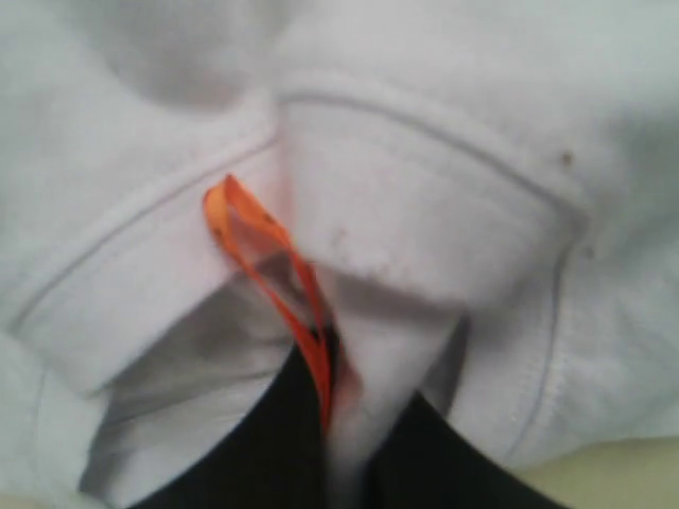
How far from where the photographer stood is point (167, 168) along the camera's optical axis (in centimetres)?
10.2

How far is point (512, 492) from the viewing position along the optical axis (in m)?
0.061

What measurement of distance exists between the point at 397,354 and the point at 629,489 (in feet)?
0.298

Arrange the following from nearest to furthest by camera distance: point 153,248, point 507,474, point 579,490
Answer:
point 507,474 < point 153,248 < point 579,490

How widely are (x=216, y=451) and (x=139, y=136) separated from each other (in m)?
0.062

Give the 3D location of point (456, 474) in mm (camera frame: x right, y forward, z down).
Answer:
(15, 65, 30)

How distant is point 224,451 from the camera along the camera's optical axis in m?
0.071

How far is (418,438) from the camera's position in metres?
0.075

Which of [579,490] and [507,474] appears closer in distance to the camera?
[507,474]

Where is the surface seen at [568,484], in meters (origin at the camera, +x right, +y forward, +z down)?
(0.060, 0.137, 0.066)

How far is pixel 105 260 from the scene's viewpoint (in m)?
0.102

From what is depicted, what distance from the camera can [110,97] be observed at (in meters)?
0.104

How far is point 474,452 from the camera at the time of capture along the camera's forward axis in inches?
2.81

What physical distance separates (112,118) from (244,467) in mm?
71

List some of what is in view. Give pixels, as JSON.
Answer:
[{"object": "collar", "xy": [424, 213]}, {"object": "orange tag", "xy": [264, 256]}]

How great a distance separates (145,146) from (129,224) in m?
0.015

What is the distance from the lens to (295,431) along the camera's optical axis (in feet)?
0.251
